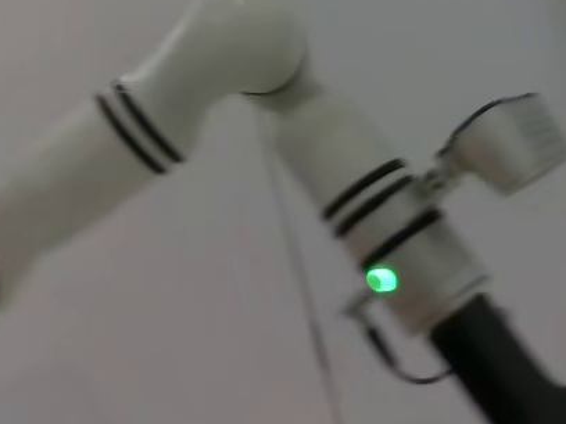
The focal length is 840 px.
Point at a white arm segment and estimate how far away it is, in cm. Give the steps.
Pixel: (236, 42)
Opposite edges: (69, 116), (131, 194)
Size in pixels = √((131 - 69)² + (194 - 116)²) = 100 px
Physical size ≈ 5.3 cm
Distance = focal length · physical size / size in pixels = 840 · 5.3 / 100 = 44.5 cm
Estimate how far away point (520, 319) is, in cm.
85.6
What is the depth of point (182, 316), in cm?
77.9
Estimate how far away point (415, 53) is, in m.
0.868
